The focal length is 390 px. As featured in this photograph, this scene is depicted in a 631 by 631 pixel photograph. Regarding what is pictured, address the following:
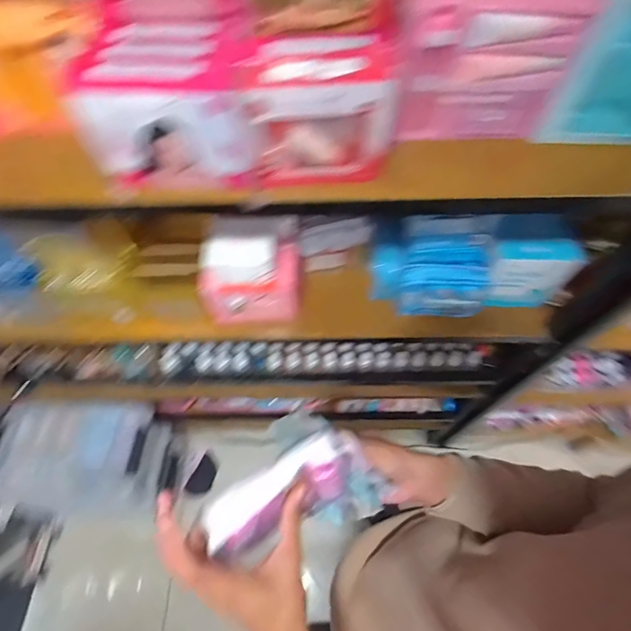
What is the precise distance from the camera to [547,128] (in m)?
0.68

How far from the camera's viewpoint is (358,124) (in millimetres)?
353

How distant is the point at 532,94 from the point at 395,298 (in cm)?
35.5

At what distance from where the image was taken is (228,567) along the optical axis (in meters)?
0.31

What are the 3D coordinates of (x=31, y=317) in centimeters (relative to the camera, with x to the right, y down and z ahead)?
(-52.9, 0.3, 71.8)

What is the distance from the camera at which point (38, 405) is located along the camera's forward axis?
1.08 m

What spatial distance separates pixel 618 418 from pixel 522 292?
0.80 metres

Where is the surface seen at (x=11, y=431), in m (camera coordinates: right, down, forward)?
(-0.845, 0.323, 1.073)

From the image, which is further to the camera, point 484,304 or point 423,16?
point 484,304

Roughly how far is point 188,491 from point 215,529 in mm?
1229

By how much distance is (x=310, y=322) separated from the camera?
85.3 cm

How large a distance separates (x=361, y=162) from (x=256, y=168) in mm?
107

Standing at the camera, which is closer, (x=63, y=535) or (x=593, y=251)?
(x=593, y=251)

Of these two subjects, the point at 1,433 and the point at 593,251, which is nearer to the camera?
the point at 593,251

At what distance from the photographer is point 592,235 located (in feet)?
1.95

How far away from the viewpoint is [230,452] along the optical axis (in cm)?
143.9

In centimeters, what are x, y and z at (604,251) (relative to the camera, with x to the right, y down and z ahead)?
(45.3, -10.1, 60.5)

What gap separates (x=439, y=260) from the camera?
0.63 metres

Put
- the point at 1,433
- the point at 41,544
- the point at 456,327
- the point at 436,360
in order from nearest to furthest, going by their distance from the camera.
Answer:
the point at 456,327
the point at 436,360
the point at 1,433
the point at 41,544

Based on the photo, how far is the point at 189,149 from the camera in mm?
373

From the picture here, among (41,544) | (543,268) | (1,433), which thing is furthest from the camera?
(41,544)

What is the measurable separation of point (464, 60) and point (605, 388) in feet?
3.04

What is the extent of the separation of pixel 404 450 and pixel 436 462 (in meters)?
0.04
